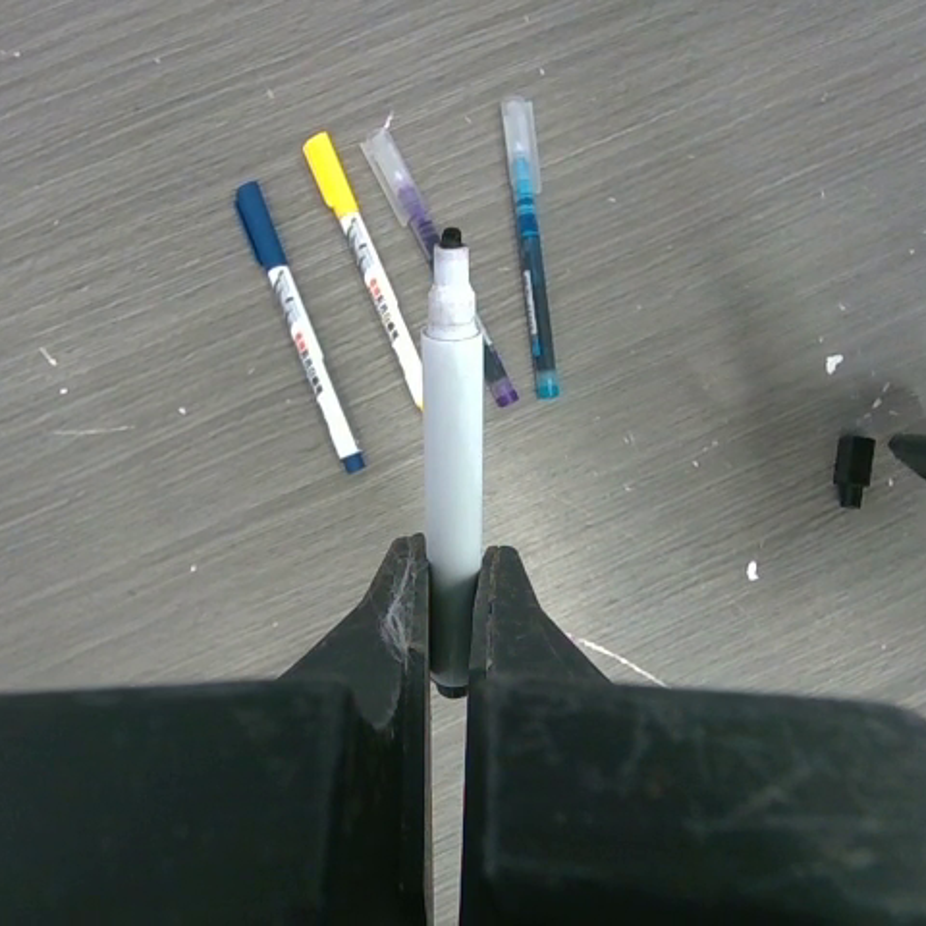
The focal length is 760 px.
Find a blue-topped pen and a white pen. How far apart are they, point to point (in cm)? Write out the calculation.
Blue-topped pen: pixel (517, 110), depth ~ 35.1 cm
White pen: pixel (452, 357), depth ~ 10.7 cm
Gap in the image plane ~ 15.4 cm
Depth gap = 35.1 - 10.7 = 24.4 cm
Straight-line distance = sqrt(gap in the image plane**2 + depth gap**2) = sqrt(15.4**2 + 24.4**2) = 28.9 cm
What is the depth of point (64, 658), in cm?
34.3
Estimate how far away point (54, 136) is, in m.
0.351
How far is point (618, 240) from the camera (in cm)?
35.7
